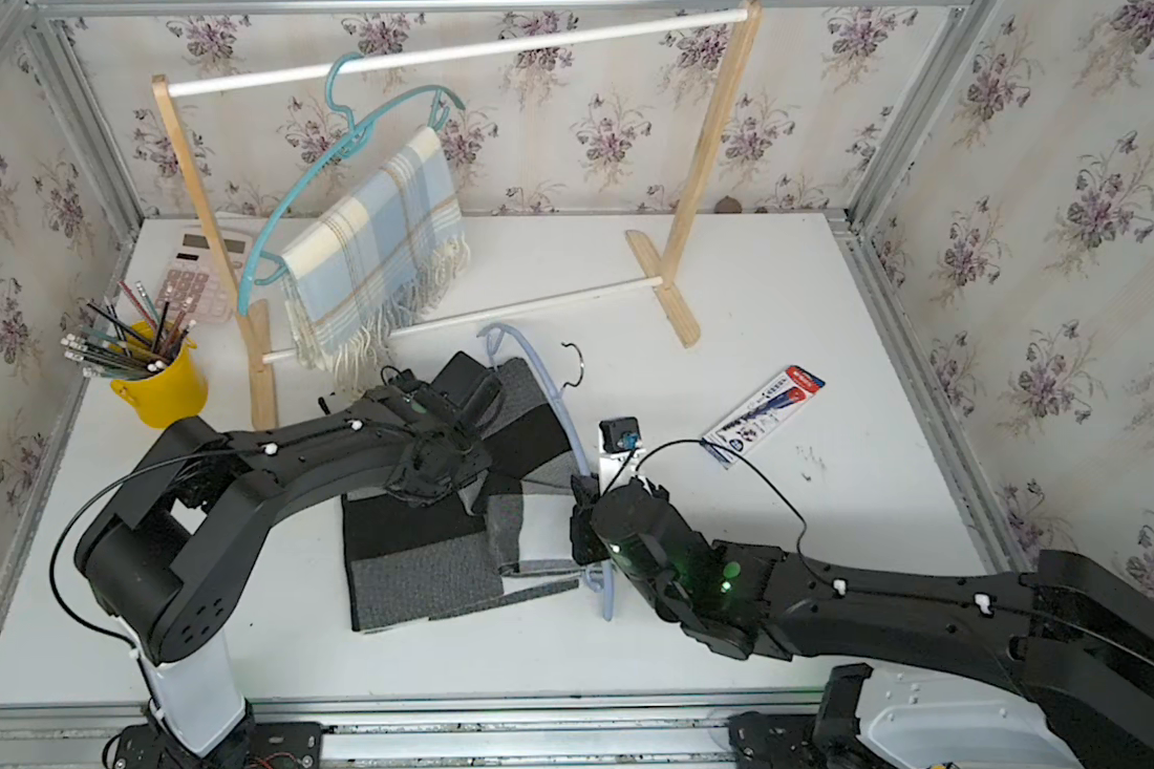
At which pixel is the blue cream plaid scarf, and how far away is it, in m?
(384, 264), 0.915 m
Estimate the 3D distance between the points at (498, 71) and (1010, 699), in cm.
88.2
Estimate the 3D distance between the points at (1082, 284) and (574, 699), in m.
0.727
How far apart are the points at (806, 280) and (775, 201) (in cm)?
17.2
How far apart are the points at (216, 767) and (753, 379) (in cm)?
76.3
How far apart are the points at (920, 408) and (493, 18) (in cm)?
77.6
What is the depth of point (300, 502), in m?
0.551
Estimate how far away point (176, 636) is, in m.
0.466
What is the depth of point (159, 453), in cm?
50.2
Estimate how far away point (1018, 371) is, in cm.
95.4
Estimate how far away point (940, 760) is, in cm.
59.0
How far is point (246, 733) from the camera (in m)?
0.669
